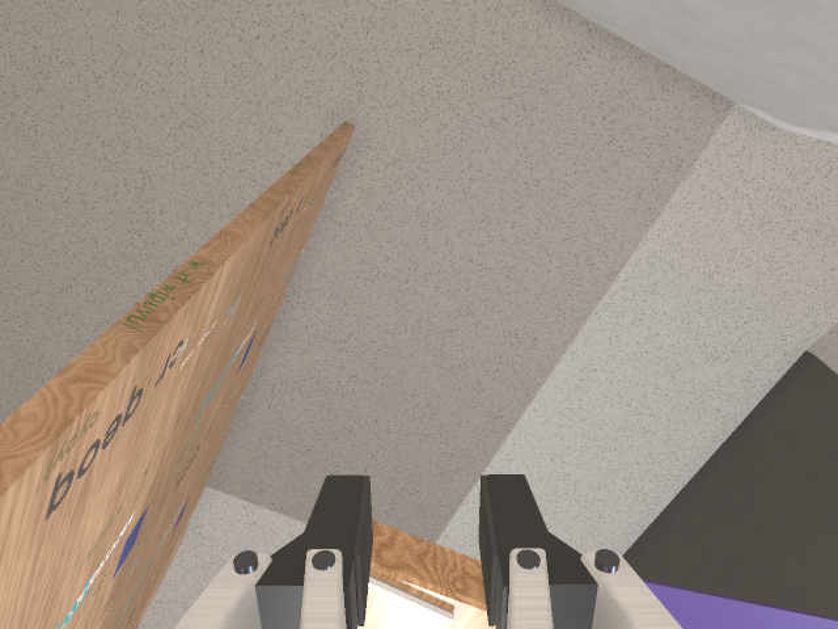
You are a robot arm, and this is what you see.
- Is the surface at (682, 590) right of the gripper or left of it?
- Right.
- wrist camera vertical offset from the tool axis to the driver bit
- Down: 120mm.
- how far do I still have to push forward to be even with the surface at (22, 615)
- 98mm.
